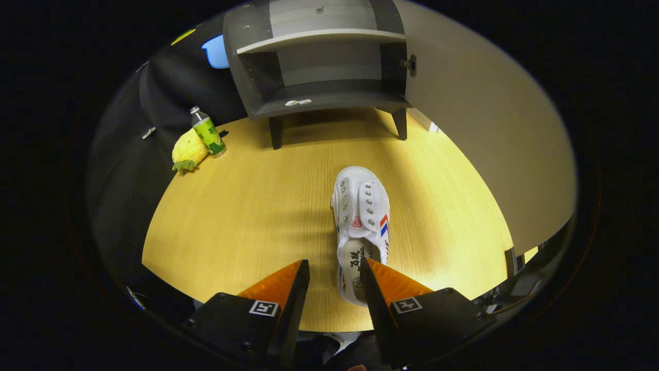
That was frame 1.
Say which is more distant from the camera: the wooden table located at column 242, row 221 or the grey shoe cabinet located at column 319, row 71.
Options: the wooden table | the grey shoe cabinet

the grey shoe cabinet

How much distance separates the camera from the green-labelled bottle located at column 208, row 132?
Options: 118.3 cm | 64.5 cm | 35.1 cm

35.1 cm

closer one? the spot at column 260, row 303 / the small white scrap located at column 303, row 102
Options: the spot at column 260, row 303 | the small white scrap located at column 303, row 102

the spot at column 260, row 303

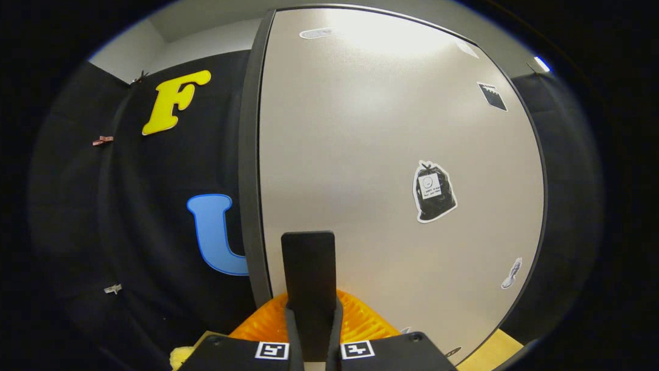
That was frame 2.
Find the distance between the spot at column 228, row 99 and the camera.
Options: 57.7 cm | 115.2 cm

57.7 cm

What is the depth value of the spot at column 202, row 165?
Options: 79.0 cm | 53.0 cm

53.0 cm

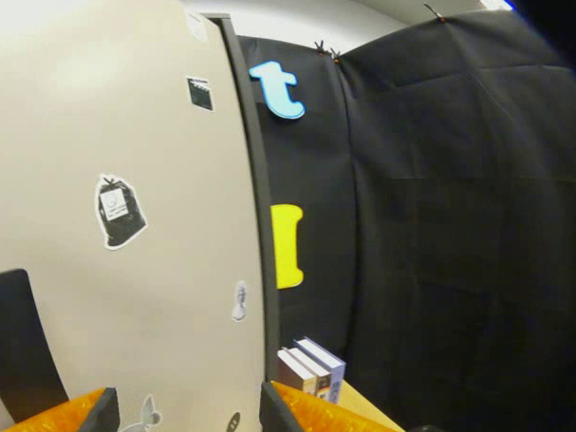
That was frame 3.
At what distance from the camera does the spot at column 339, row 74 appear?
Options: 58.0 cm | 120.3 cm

120.3 cm

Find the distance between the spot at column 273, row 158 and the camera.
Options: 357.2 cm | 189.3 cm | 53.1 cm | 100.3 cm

100.3 cm

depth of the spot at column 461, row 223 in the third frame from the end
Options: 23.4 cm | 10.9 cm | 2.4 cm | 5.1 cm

23.4 cm

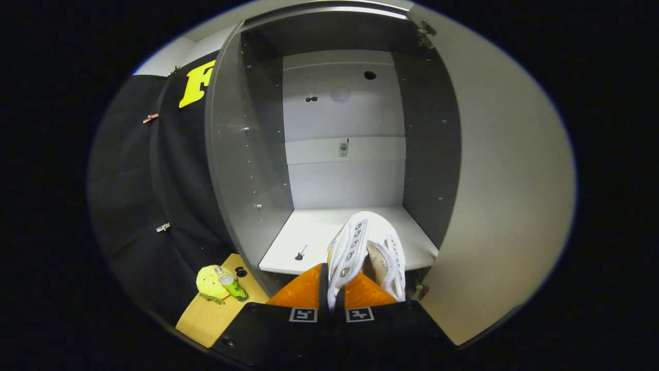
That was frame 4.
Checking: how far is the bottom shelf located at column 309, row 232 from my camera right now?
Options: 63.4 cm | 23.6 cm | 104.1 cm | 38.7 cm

38.7 cm

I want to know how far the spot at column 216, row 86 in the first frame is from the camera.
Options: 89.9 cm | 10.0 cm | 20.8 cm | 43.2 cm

43.2 cm

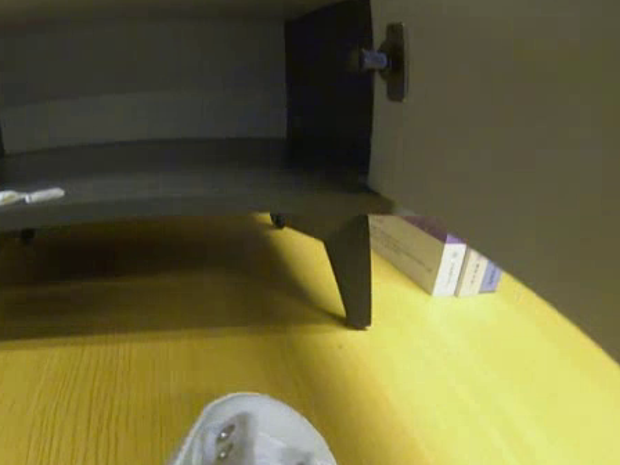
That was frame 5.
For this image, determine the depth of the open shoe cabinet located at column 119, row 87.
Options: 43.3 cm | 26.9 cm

43.3 cm

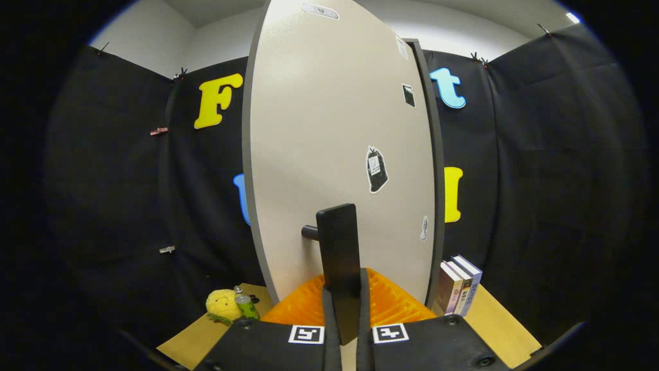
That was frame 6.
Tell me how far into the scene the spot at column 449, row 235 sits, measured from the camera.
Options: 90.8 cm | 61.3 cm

90.8 cm

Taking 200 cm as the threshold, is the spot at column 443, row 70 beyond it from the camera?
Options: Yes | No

No

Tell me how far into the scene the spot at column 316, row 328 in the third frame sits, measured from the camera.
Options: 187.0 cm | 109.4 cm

109.4 cm

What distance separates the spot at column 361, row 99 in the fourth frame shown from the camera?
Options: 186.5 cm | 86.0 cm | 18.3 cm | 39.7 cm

39.7 cm

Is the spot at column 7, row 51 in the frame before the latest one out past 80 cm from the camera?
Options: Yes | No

No

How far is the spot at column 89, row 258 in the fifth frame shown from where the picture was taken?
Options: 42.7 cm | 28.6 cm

42.7 cm

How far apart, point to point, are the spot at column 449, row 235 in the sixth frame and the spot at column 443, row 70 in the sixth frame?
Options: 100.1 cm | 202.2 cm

100.1 cm

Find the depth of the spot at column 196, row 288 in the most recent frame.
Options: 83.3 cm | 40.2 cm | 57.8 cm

83.3 cm

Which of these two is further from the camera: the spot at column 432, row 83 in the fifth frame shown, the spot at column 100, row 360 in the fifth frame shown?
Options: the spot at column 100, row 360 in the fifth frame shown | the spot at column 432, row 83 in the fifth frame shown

the spot at column 100, row 360 in the fifth frame shown

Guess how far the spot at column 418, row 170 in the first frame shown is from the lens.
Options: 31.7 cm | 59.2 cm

31.7 cm

